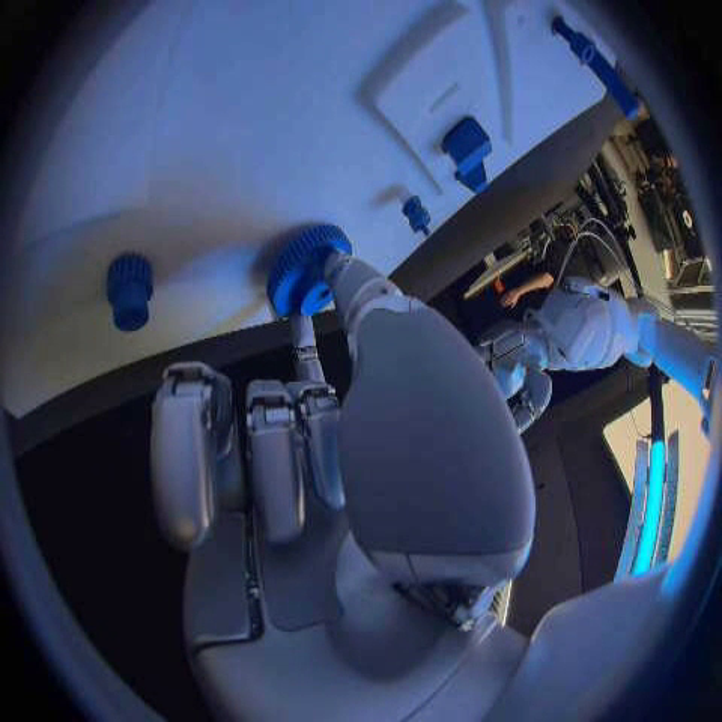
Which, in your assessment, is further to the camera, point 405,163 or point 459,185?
point 459,185

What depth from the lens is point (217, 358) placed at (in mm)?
177

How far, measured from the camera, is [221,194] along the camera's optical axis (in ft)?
0.197

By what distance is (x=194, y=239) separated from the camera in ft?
0.222

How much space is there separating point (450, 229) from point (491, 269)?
144.2cm

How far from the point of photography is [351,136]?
0.068 metres

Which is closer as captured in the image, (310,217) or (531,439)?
(310,217)

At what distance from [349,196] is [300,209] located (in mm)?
30

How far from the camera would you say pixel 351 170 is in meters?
0.086

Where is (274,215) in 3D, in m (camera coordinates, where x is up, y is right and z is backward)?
(0.057, -0.040, -0.086)

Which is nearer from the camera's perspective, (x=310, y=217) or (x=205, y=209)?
(x=205, y=209)

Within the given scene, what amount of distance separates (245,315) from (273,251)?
0.196 feet

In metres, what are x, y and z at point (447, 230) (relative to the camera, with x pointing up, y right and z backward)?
(0.126, 0.113, -0.213)

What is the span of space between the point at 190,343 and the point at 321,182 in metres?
0.135

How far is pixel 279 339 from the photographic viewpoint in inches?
9.34

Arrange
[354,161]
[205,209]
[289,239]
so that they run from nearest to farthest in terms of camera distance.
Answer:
1. [205,209]
2. [354,161]
3. [289,239]

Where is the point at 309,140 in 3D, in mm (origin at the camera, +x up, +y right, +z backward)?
(71, -19, -62)

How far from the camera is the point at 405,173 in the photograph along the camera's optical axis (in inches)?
4.08

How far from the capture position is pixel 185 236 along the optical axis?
0.207 ft

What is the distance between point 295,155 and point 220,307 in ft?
0.312

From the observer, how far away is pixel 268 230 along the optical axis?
0.093 meters

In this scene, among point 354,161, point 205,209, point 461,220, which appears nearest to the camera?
point 205,209

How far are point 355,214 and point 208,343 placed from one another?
144 millimetres
